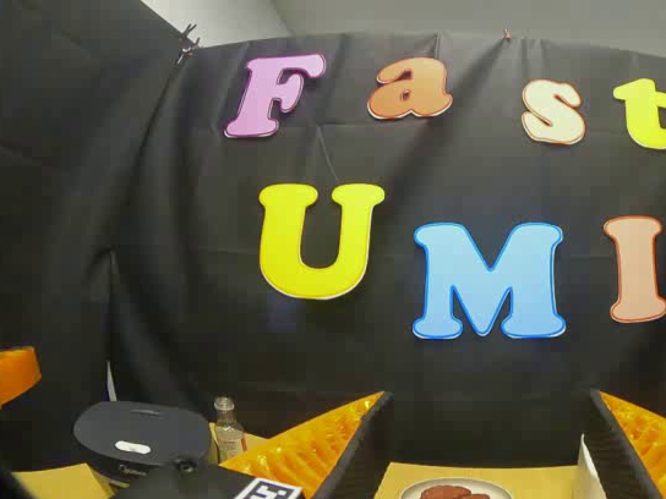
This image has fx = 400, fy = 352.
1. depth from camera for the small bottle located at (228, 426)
Looks like 71.6 centimeters.
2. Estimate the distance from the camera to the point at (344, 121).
The point at (344, 121) sits about 104.4 centimeters away.
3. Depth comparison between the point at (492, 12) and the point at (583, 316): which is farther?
The point at (492, 12) is the farther one.
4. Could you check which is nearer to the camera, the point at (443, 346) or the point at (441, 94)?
The point at (443, 346) sits closer.
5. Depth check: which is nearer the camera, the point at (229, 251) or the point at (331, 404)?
The point at (331, 404) is closer to the camera.
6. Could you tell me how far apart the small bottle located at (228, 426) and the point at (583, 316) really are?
About 84.0 centimeters apart.
